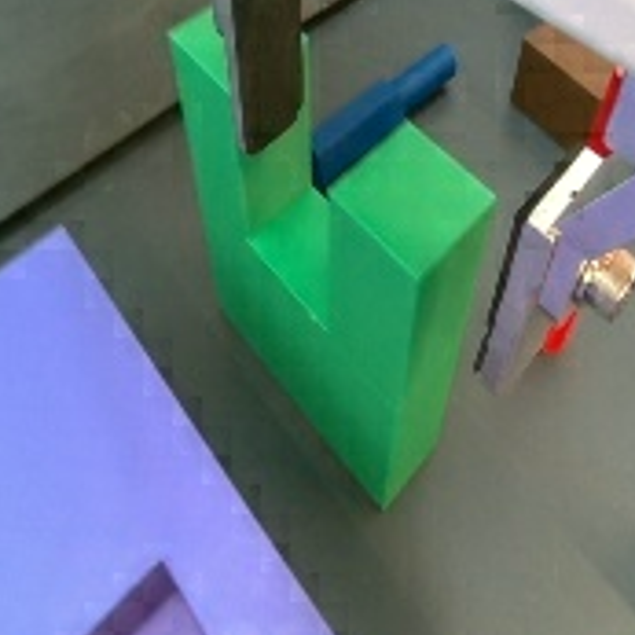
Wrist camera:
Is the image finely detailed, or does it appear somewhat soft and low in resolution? Somewhat soft and low in resolution.
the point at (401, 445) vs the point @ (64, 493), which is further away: point at (401, 445)
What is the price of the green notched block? The photo cannot show its price.
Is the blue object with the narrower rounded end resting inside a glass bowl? No, it is not.
